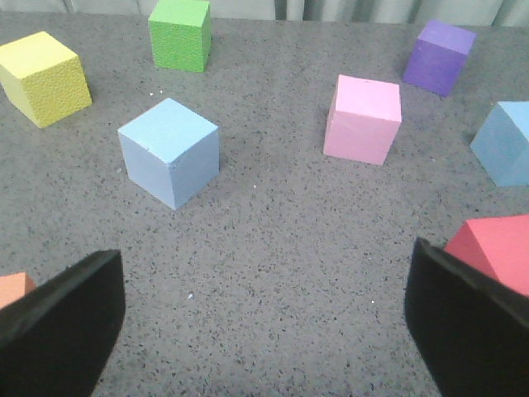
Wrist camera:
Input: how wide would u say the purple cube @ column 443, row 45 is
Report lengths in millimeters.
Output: I'd say 59 millimeters.
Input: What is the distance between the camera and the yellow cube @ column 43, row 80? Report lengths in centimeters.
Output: Its depth is about 39 centimeters.
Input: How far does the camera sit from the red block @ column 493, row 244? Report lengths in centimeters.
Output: Somewhere near 29 centimeters.
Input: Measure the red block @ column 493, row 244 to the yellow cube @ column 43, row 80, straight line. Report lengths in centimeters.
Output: ~41 centimeters
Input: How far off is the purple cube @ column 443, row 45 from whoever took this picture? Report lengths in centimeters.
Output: 47 centimeters or so.
